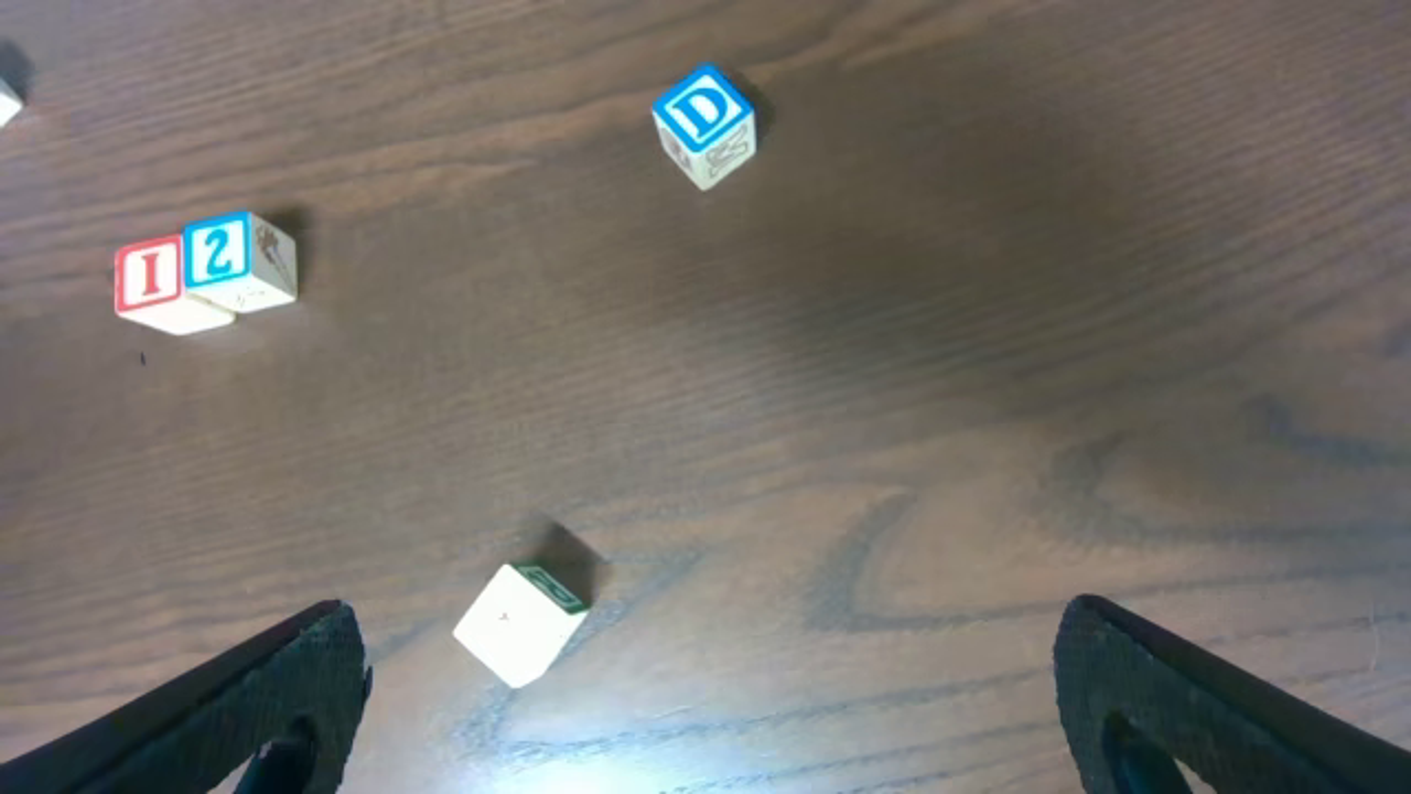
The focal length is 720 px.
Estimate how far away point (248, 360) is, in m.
0.311
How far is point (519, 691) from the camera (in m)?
0.268
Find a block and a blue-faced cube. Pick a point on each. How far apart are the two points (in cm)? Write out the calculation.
Block: pixel (702, 113), depth ≈ 27.6 cm
Blue-faced cube: pixel (243, 265), depth ≈ 28.4 cm
Offset across the image ≈ 19.2 cm
Depth offset = 28.4 - 27.6 = 0.8 cm
Straight-line distance = √(offset across the image² + depth offset²) = √(19.2² + 0.8²) = 19.2 cm
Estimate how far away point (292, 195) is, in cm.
32.6
